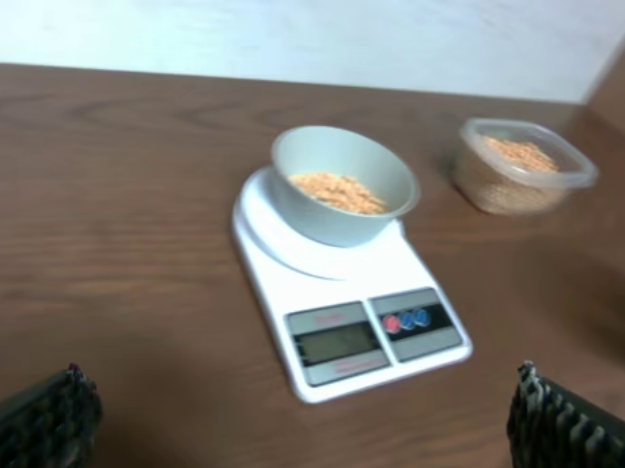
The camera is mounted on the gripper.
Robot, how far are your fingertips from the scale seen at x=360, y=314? That's about 24.5 centimetres.
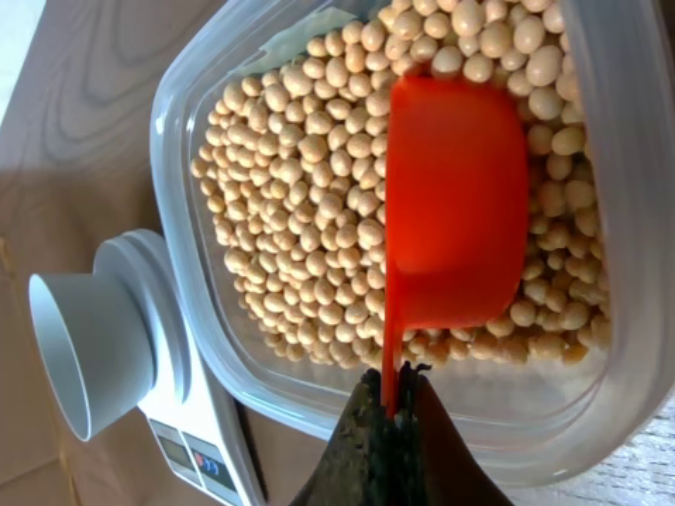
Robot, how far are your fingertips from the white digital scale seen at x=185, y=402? That's about 29.6 centimetres.
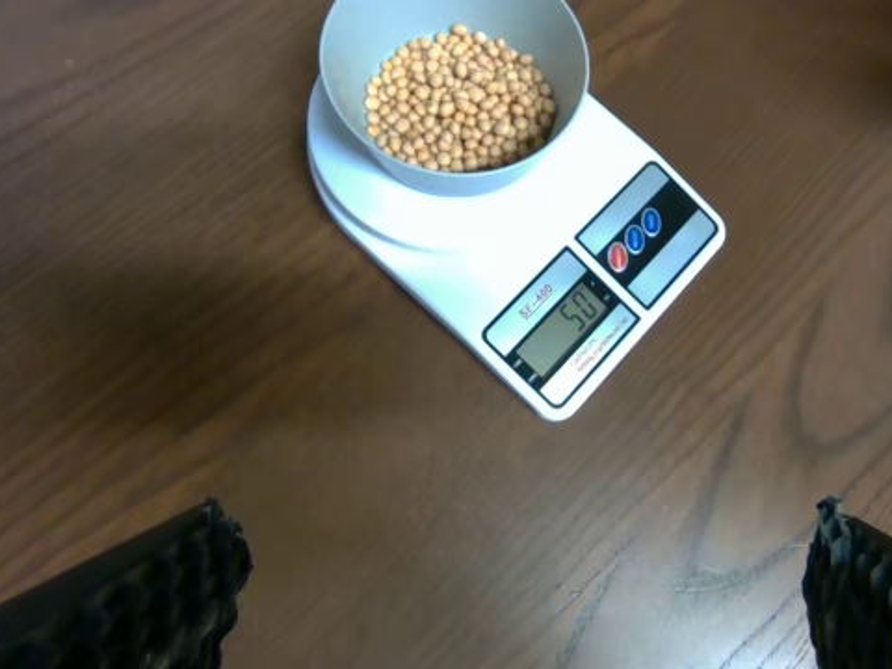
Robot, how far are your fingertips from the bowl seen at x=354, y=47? That's about 27.0 centimetres.
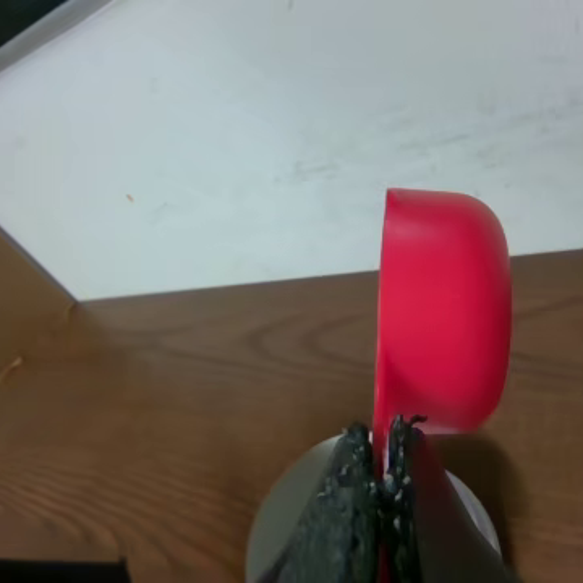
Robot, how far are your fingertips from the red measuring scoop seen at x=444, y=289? That's about 3.8 centimetres.
